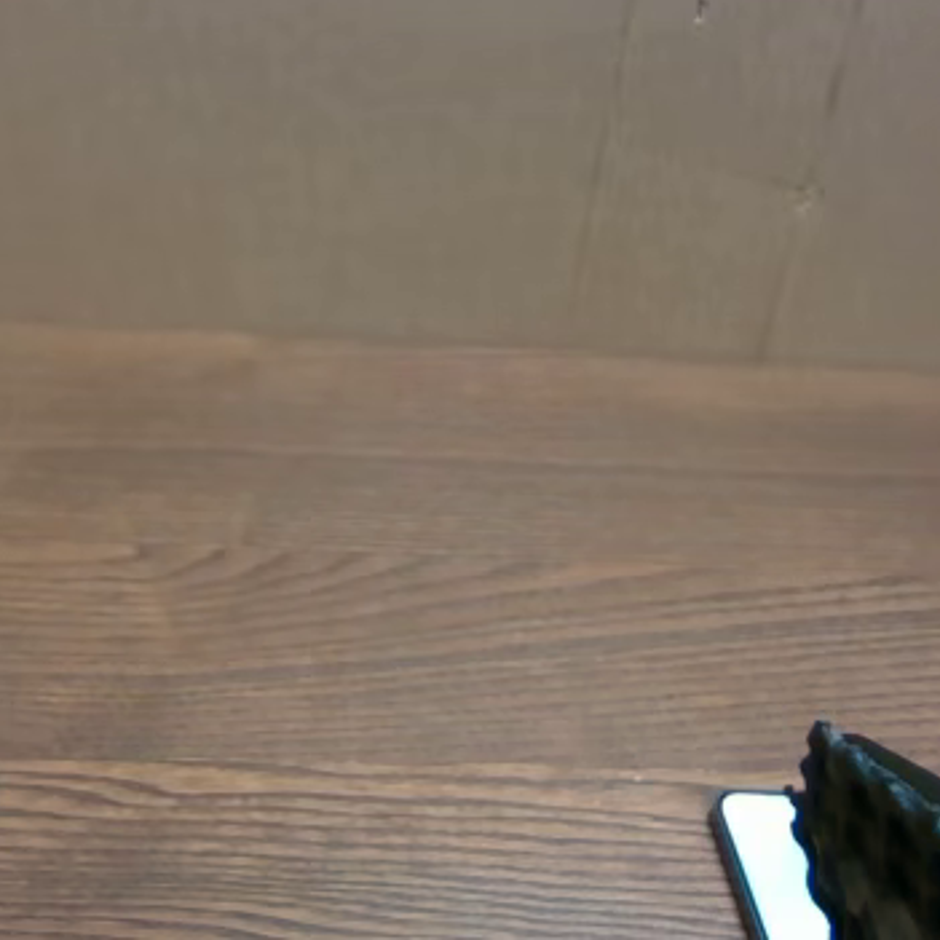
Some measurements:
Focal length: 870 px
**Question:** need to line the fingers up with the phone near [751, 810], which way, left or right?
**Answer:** right

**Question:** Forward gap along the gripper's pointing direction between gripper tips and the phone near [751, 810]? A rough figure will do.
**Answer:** 136mm

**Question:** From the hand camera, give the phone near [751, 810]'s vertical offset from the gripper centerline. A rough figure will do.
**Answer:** down: 158mm

